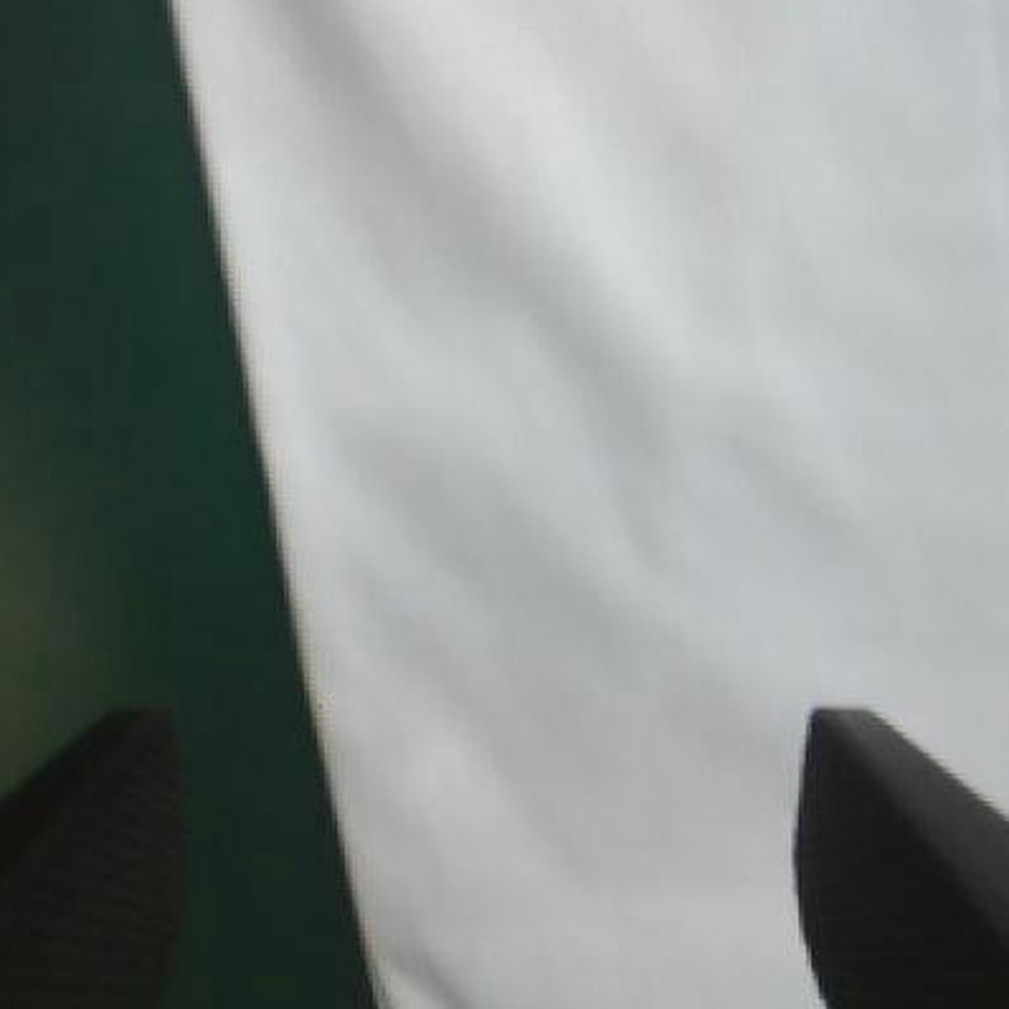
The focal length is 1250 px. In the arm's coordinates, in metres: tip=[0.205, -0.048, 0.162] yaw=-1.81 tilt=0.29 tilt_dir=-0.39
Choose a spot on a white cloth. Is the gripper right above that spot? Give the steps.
White cloth: pixel (777, 320)
Where the gripper would land: (471, 615)
Error right in the picture: about 0.055 m
Error up in the picture: about 0.048 m
Picture right, in the arm's axes = (cos(yaw), sin(yaw)) = (cos(-1.81), sin(-1.81)) = (-0.237, -0.972)
Picture up, in the arm's axes = (-sin(yaw), cos(yaw)) = (0.972, -0.237)
Move = error right * picture right + error up * picture up = 0.055 * (-0.237, -0.972) + 0.048 * (0.972, -0.237) = (0.034, -0.065) m
Target = tip + move = (0.205, -0.048) + (0.034, -0.065) = (0.239, -0.113) m
Distance to move = sqrt(0.034^2 + (-0.065)^2) = 0.073 m
Lined up (within 0.02 m)? 0.073 >= 0.02, so no
